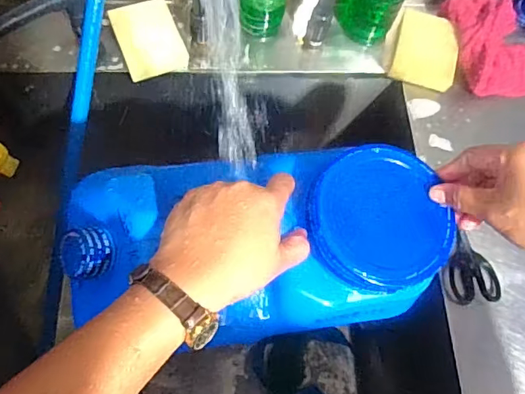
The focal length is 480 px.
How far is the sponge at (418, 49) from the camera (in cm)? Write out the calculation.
Endpoints: (421, 10), (421, 87)
Real size ≈ 10.3 cm
Size in the image = 87 - 10 = 77 px
Depth = focal length · real size / size in the image = 480 · 10.3 / 77 = 64.2 cm
